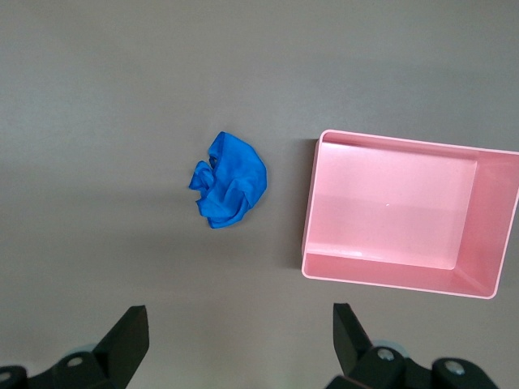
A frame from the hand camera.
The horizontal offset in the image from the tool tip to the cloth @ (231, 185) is 4 cm left.
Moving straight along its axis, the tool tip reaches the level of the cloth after 42 cm.
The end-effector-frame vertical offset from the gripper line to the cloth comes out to 3 cm up.
